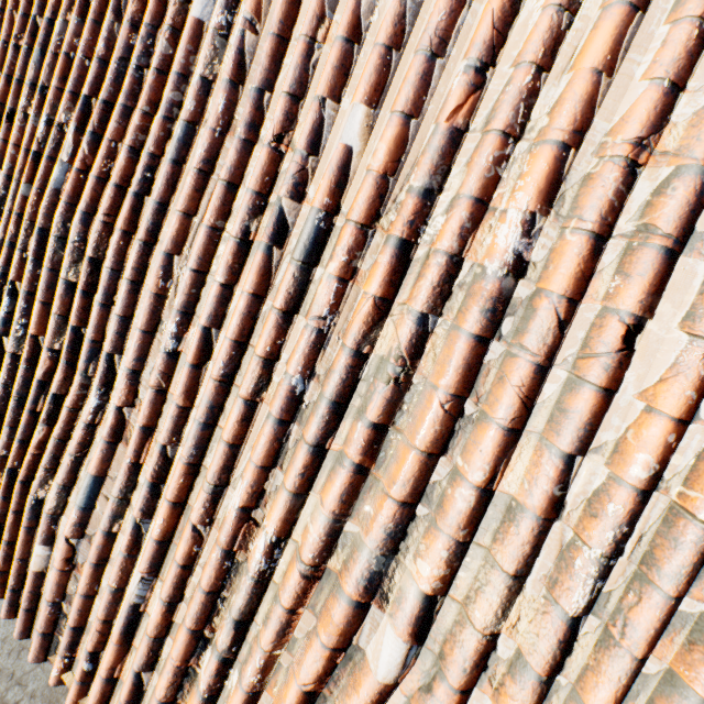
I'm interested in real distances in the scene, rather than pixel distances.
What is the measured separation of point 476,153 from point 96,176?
83.8 inches

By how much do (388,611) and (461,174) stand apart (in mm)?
1637

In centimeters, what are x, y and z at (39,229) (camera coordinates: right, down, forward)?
(-203, -80, 228)

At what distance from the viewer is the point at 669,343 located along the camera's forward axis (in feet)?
3.28

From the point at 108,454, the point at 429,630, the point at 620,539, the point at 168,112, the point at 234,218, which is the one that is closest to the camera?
the point at 620,539

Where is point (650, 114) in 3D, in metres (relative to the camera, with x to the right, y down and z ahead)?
(0.85, -0.68, 1.00)

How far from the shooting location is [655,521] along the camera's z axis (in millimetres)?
1009

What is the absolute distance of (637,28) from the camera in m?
1.06

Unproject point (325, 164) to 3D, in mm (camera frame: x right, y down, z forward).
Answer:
(-114, -793, 1489)

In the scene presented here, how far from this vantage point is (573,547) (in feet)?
3.51

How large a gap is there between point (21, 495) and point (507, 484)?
9.67 feet

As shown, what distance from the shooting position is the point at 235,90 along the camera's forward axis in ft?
5.48

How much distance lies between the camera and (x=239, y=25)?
5.59 feet

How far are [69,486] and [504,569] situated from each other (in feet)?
7.87

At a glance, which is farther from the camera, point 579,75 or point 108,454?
point 108,454

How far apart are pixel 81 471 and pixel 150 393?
0.80 meters

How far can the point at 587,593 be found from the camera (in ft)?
3.37

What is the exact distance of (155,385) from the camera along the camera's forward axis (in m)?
1.83

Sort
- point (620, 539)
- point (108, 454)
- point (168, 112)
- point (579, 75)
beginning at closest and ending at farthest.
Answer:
point (620, 539), point (579, 75), point (168, 112), point (108, 454)

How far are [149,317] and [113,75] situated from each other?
4.78 feet

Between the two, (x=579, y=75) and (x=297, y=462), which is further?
(x=297, y=462)

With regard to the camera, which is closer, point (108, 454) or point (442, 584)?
point (442, 584)

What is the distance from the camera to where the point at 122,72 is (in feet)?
6.68
